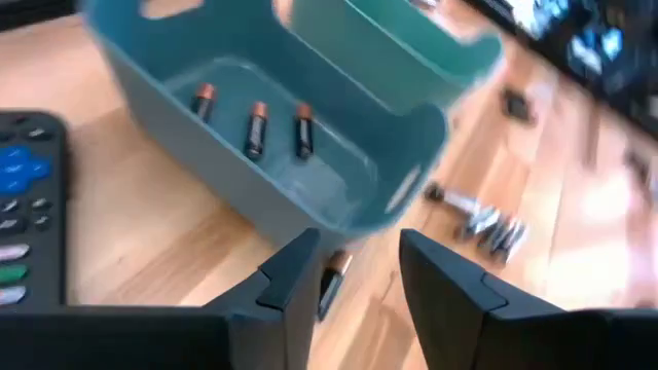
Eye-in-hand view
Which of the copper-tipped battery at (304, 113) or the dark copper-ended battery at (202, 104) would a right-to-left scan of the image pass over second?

the dark copper-ended battery

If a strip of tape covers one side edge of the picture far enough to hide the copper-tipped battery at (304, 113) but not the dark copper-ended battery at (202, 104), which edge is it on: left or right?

right

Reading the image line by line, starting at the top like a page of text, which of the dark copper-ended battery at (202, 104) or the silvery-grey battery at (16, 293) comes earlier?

the dark copper-ended battery

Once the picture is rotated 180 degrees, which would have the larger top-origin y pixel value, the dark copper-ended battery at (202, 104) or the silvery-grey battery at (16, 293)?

the dark copper-ended battery

